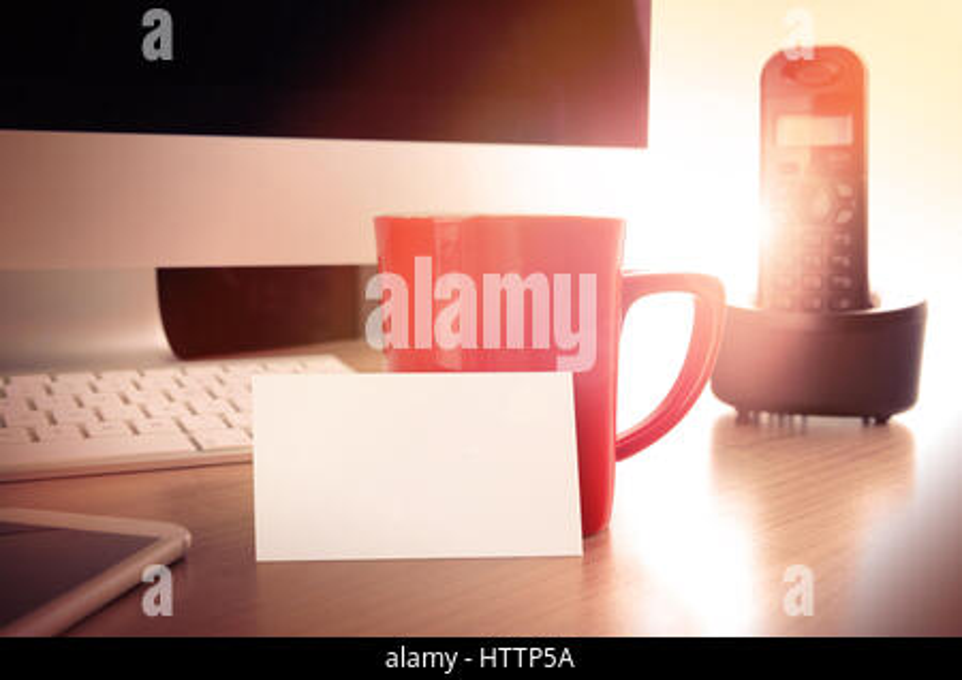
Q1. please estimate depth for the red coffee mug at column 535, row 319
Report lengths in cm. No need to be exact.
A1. 39cm

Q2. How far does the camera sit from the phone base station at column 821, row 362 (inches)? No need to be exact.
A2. 21in

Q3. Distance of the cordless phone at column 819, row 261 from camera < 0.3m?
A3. no

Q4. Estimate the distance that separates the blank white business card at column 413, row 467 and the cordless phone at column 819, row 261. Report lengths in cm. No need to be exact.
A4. 24cm

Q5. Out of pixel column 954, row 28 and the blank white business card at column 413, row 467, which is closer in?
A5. the blank white business card at column 413, row 467

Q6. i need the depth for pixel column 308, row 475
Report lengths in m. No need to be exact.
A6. 0.40m

